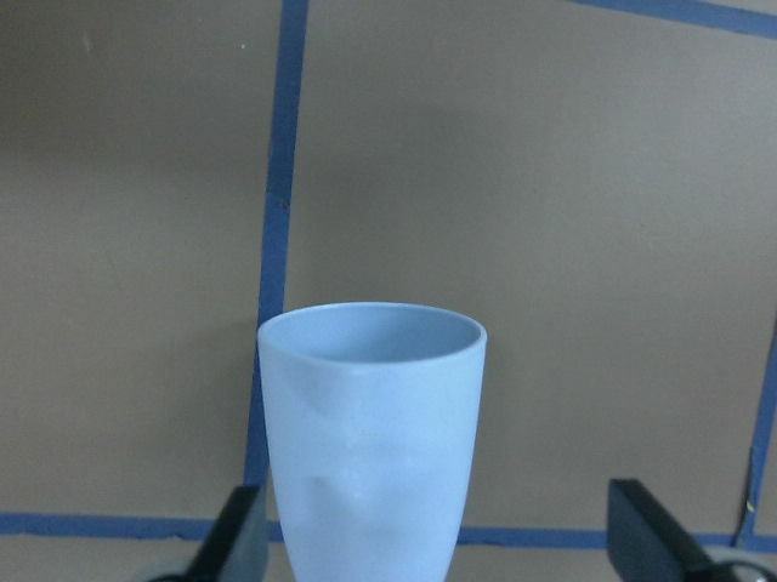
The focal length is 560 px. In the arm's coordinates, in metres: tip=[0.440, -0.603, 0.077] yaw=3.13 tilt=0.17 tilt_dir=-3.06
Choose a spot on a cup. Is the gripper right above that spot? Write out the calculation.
Cup: at (370, 384)
Spot straight below the gripper: (418, 467)
Gap right in the image ~ -0.015 m
Gap up in the image ~ 0.030 m
Image right, in the arm's axes = (cos(yaw), sin(yaw)) = (cos(3.13), sin(3.13)) = (-1.000, 0.012)
Image up, in the arm's axes = (-sin(yaw), cos(yaw)) = (-0.012, -1.000)
Move = gap right * image right + gap up * image up = -0.015 * (-1.000, 0.012) + 0.030 * (-0.012, -1.000) = (0.015, -0.030) m
New position = tip + move = (0.440, -0.603) + (0.015, -0.030) = (0.455, -0.633) m
Length of the move = sqrt(0.015**2 + (-0.030)**2) = 0.034 m
Lined up (within 0.02 m)? 0.034 >= 0.02, so no
